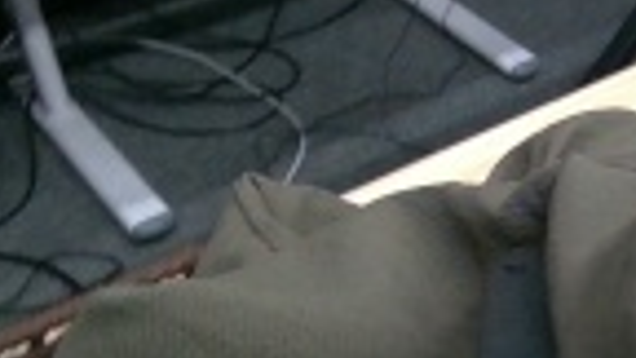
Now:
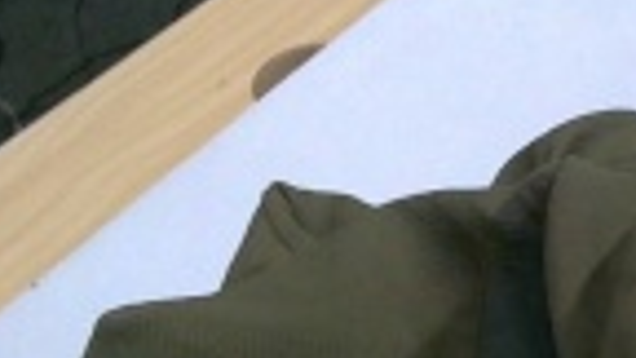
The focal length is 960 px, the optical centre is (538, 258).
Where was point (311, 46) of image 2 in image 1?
out of view
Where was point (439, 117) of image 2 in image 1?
out of view
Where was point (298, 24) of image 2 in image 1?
out of view
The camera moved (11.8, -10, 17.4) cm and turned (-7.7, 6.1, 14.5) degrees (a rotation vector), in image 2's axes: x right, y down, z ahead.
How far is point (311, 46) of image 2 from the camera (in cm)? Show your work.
Same point in image 1: out of view, so can't triangulate
Depth by eye ≈ 44.6 cm
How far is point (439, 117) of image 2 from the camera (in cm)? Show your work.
Same point in image 1: out of view, so can't triangulate
Depth by eye ≈ 38.4 cm
